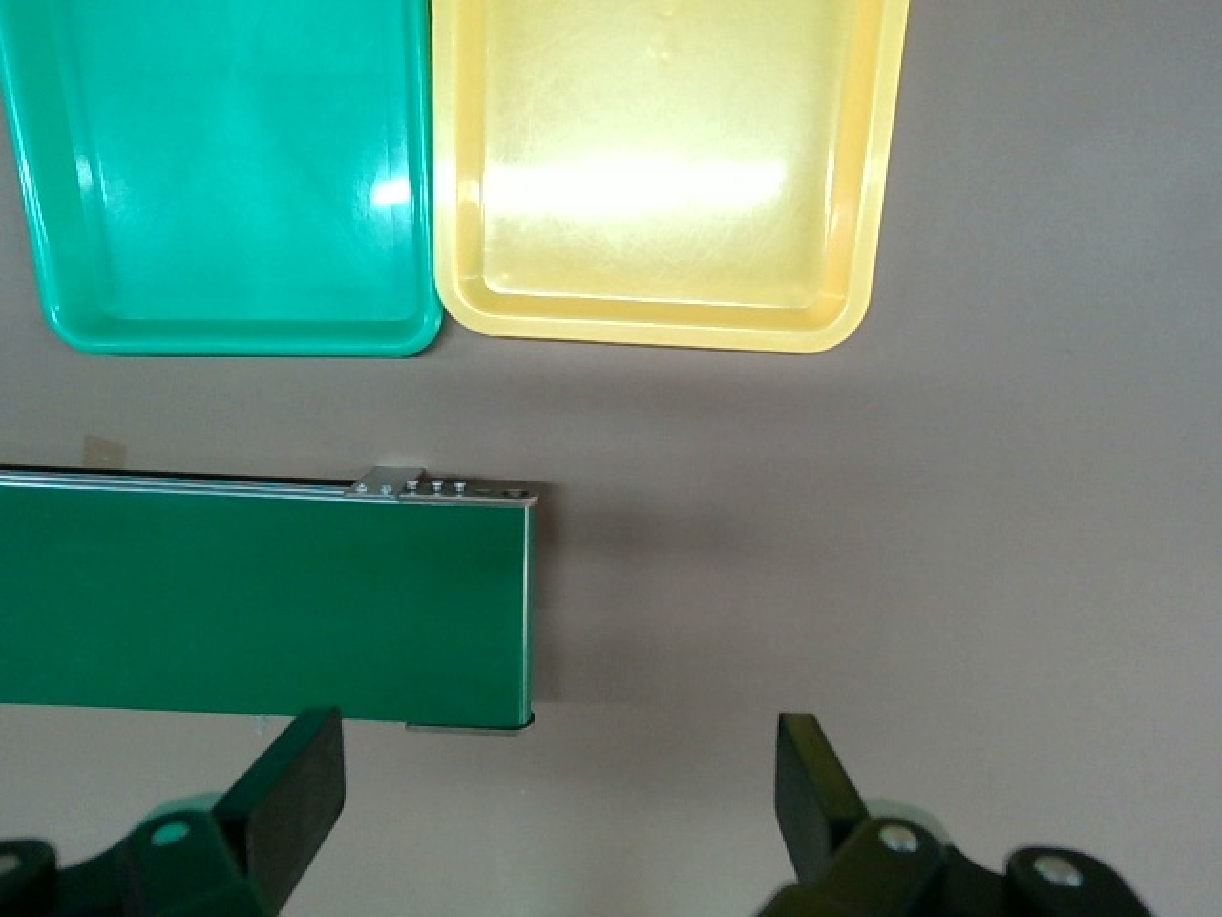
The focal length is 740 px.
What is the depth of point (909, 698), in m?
0.54
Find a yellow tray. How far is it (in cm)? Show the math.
Location: (663, 167)
Opposite edges: (436, 176), (884, 176)
Size in the image = 884 − 436 = 448 px
Physical size ≈ 26.4 cm
Distance = focal length × physical size ÷ size in the image = 740 × 26.4 ÷ 448 = 43.6 cm
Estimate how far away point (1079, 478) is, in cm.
50.0
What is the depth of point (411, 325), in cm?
47.0
